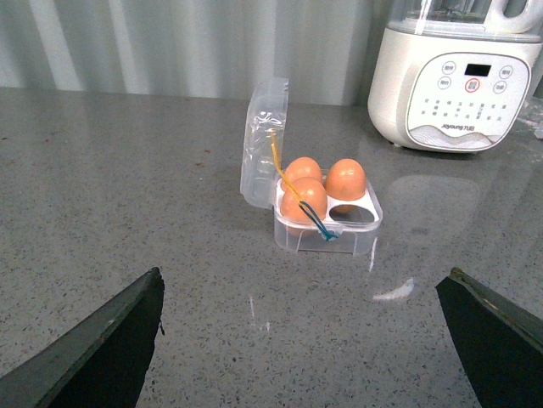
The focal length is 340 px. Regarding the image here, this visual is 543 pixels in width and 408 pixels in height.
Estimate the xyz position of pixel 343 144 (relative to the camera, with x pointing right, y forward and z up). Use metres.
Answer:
(0.116, 0.542, 0.103)

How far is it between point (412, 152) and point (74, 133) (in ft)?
1.754

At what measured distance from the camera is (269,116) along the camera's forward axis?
9.94 inches

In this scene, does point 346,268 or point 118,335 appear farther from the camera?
point 346,268

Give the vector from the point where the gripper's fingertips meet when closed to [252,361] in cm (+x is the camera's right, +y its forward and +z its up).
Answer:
(-2.1, 11.6, -7.7)

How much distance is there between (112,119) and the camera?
0.601m

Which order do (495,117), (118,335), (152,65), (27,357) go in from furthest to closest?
(152,65), (495,117), (27,357), (118,335)

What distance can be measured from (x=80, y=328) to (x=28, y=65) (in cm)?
87.5

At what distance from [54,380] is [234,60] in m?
0.731

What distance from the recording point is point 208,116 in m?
0.638

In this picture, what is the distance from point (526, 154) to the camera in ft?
1.796

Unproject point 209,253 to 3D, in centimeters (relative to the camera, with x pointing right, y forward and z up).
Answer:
(-5.5, 30.4, -4.0)

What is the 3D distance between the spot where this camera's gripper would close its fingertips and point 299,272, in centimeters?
19.2

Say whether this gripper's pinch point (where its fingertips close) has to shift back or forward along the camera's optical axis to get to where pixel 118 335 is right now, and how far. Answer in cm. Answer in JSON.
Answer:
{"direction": "back", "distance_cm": 2.7}

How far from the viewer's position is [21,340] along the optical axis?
223mm

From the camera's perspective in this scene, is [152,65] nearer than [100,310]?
No

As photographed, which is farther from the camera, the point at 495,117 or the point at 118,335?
the point at 495,117

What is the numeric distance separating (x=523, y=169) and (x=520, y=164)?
1.9 cm

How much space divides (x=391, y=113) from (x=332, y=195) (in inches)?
9.91

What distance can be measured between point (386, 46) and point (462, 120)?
0.161m

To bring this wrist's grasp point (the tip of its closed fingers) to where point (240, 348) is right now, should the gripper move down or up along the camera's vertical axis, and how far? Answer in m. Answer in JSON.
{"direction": "down", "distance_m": 0.071}

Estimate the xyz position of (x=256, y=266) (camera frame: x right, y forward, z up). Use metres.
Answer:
(-0.012, 0.294, -0.049)

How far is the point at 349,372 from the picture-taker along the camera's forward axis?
21.5 cm

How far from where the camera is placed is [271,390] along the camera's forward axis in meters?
0.203

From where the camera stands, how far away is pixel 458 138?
0.482 meters

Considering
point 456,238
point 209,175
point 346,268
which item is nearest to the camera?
point 346,268

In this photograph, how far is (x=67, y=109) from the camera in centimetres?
64.0
